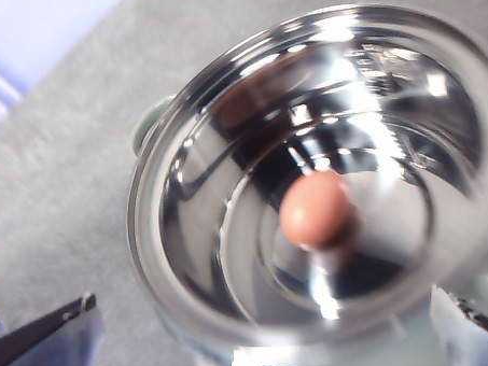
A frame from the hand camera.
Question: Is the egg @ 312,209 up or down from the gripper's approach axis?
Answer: Down.

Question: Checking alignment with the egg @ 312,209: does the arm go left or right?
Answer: Right.

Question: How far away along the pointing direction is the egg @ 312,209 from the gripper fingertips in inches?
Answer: 7.1 inches.

